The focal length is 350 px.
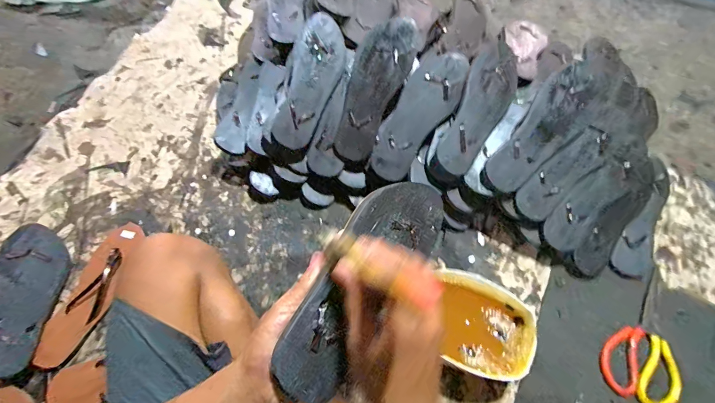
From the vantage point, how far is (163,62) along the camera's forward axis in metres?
0.892

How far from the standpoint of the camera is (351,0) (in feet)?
2.291

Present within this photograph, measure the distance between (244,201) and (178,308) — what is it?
30.6 centimetres

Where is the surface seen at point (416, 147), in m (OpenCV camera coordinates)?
(0.106, -0.097, 0.637)

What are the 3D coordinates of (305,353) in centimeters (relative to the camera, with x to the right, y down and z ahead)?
(-4.4, 12.9, 30.0)

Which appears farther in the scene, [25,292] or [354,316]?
[25,292]

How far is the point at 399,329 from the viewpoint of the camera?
0.252m

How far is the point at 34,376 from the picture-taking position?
0.551m

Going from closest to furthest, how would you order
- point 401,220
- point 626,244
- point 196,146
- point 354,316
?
point 354,316 < point 401,220 < point 626,244 < point 196,146

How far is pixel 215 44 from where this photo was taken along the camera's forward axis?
3.035ft

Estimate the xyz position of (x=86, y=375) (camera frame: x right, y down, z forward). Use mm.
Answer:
(-441, 284, 575)

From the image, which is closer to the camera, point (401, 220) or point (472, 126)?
point (401, 220)

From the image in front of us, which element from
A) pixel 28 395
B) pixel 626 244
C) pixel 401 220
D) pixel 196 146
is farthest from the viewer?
pixel 196 146

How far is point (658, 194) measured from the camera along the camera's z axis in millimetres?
637

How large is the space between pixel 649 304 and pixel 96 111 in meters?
1.190

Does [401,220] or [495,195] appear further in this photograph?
[495,195]

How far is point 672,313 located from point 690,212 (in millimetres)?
211

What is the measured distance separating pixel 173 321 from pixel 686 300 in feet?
2.674

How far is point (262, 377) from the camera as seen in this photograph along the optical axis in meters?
0.301

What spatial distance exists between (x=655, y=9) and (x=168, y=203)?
4.401 ft

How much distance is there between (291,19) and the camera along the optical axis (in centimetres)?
69.4

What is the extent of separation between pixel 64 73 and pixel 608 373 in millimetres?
1329

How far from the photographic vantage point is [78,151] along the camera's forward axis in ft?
2.499
